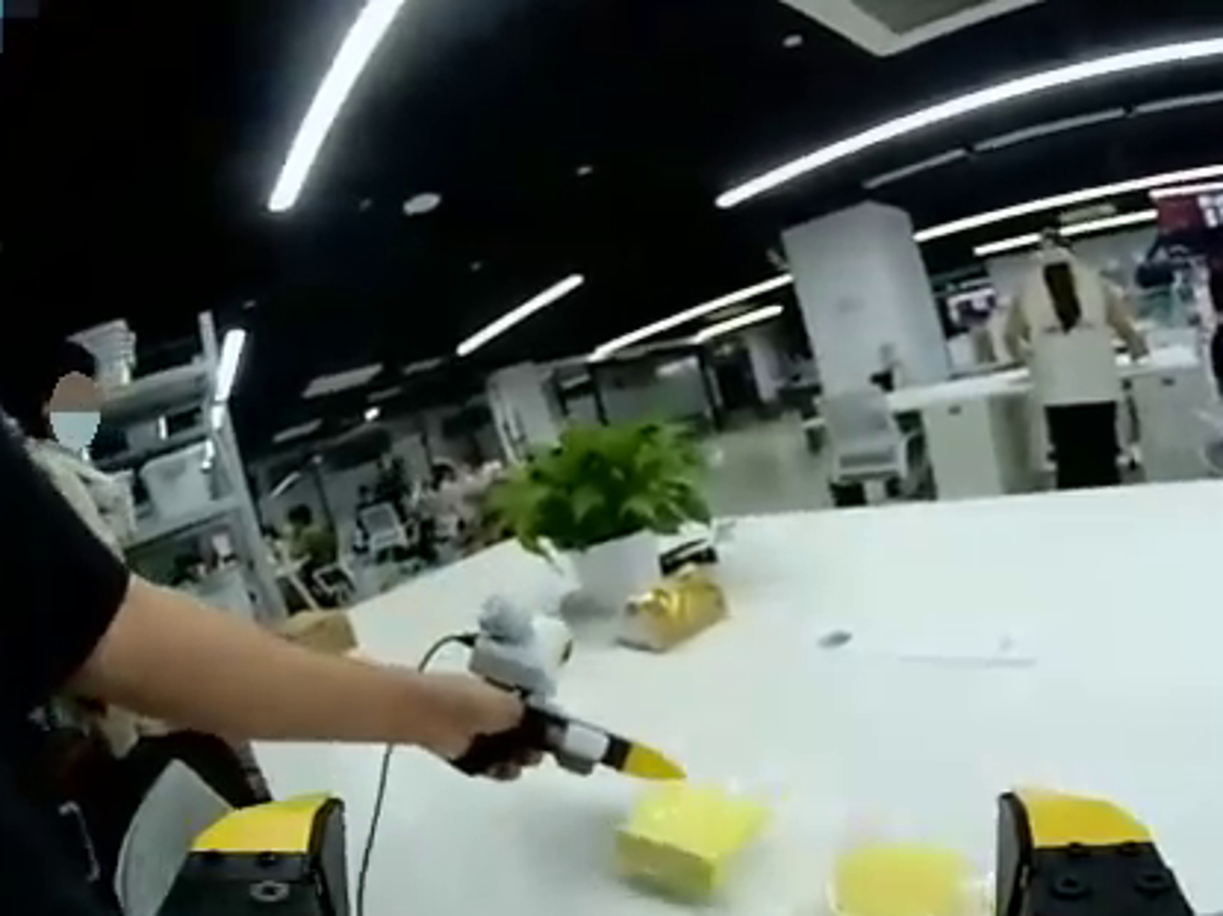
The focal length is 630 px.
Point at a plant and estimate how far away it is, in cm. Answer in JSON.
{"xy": [614, 481], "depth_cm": 95.7}
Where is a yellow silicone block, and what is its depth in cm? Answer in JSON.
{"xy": [679, 837], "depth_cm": 38.0}
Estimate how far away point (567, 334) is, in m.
5.24
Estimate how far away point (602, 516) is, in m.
0.96
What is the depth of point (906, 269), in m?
4.96
